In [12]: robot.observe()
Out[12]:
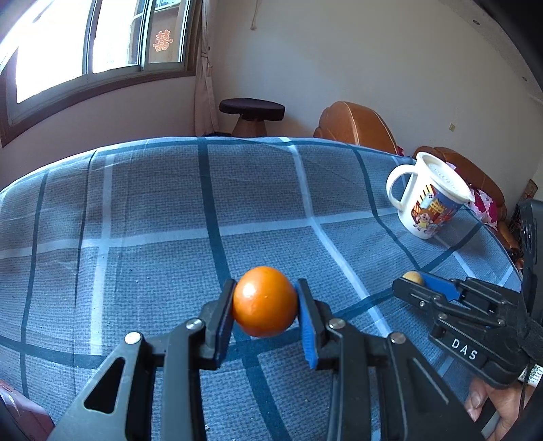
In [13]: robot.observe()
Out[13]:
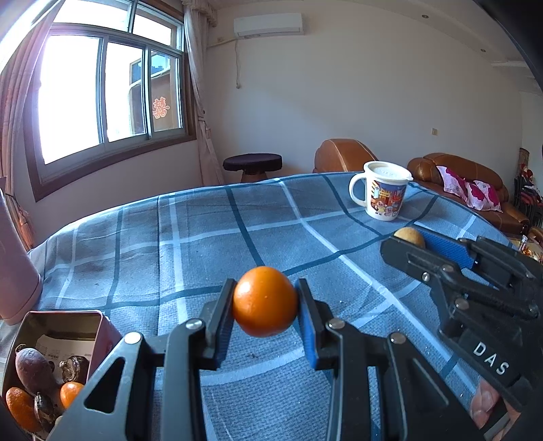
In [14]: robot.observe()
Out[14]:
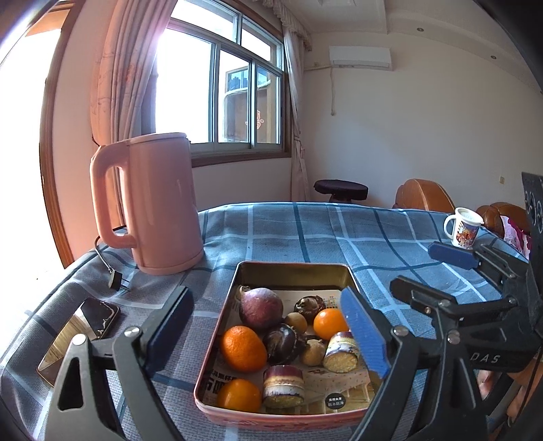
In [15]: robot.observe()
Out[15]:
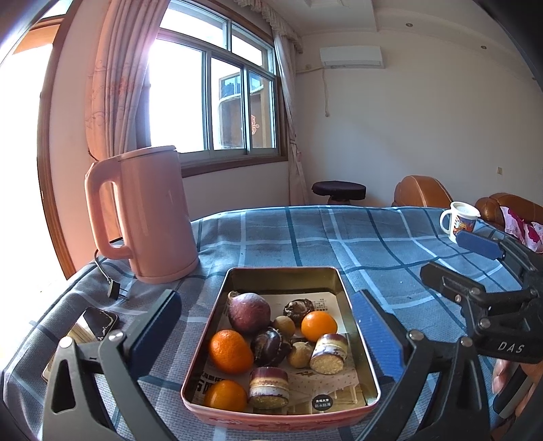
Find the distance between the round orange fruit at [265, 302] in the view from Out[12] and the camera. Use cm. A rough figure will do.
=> 9
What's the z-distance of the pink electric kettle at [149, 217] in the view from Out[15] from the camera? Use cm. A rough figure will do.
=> 30
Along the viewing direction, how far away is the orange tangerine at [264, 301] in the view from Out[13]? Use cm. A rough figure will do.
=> 9
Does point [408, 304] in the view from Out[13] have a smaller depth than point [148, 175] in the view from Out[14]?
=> yes
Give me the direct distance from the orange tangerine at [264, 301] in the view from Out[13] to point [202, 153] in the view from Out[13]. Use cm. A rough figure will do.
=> 238
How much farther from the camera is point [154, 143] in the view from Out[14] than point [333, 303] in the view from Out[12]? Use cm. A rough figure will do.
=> 10
